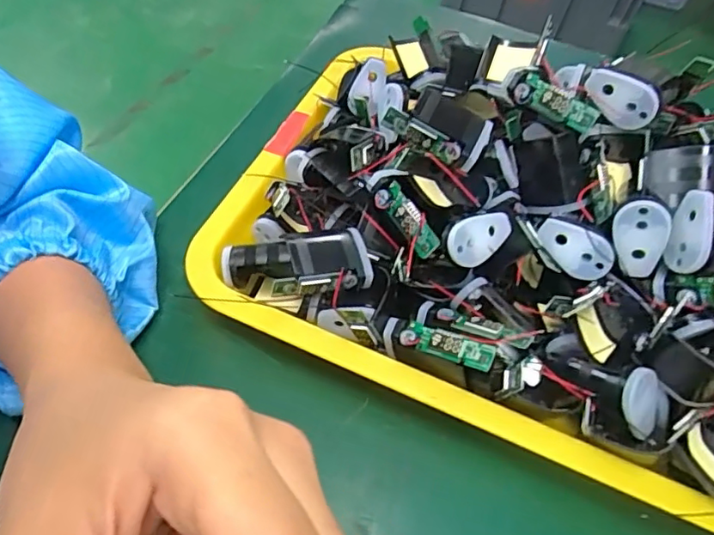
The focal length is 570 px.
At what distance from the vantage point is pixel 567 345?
27.9 centimetres

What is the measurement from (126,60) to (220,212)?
1.709 m

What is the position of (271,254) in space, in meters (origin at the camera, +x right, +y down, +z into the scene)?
(-0.045, -0.007, 0.289)

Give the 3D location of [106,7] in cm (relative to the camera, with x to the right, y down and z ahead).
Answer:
(-82.2, -85.4, 179.7)

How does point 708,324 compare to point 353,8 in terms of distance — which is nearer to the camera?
point 708,324

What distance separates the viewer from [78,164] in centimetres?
27.0

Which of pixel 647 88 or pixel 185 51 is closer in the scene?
pixel 647 88

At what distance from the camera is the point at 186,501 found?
0.357ft

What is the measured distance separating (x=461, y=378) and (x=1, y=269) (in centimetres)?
21.5

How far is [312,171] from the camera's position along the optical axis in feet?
1.069

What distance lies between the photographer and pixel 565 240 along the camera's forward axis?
11.37 inches

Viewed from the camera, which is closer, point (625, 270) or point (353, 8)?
point (625, 270)

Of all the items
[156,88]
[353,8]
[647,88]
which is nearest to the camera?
[647,88]

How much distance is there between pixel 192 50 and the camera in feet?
5.872

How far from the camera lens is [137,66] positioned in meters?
1.764

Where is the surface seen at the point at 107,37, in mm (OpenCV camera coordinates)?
(-808, -745, 1774)

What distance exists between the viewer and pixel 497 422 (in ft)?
0.872

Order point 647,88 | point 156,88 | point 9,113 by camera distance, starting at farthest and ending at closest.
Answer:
1. point 156,88
2. point 647,88
3. point 9,113

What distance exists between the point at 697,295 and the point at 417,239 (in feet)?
0.402

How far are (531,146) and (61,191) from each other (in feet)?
0.790

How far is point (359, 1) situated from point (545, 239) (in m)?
0.353

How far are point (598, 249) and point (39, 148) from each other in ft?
0.896

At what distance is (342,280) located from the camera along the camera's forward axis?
28.6cm
